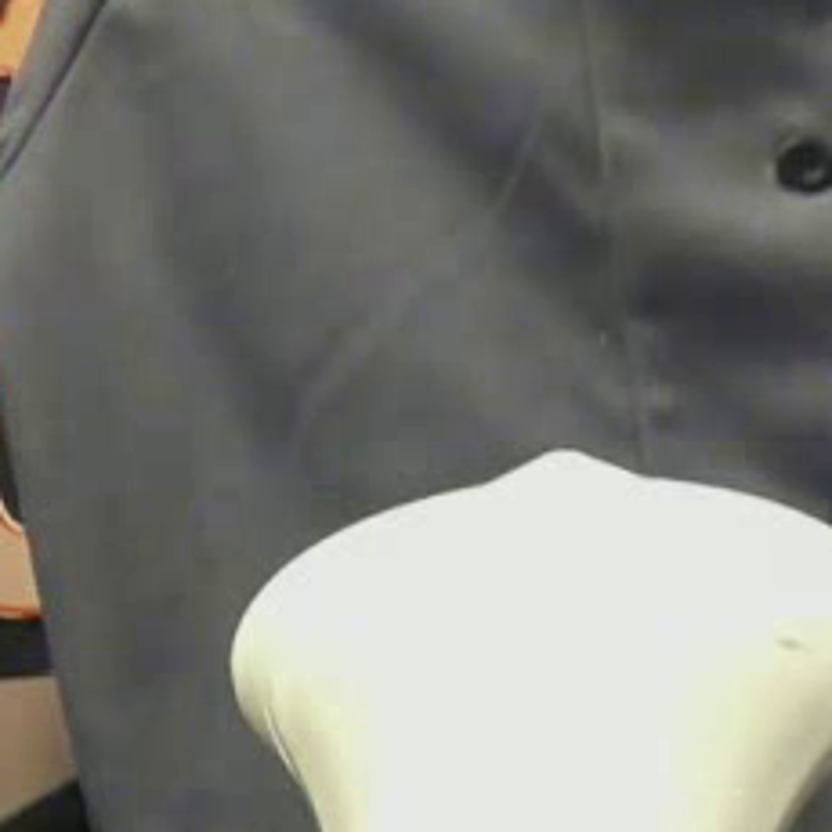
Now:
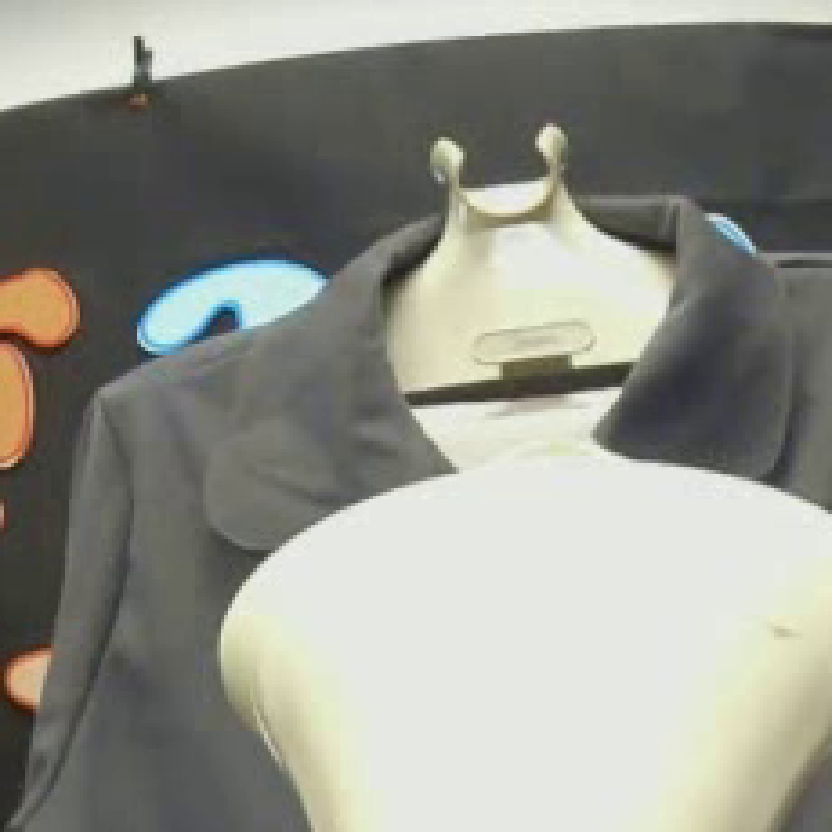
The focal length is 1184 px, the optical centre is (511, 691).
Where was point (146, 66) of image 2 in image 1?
out of view
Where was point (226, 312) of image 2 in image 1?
out of view
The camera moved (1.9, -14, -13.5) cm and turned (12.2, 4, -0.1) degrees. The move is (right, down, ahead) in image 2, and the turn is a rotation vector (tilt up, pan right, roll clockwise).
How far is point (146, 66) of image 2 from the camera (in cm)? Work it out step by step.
In image 1: out of view, so can't triangulate
Estimated depth: about 115.6 cm
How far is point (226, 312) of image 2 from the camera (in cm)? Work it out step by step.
In image 1: out of view, so can't triangulate
Estimated depth: about 110.2 cm
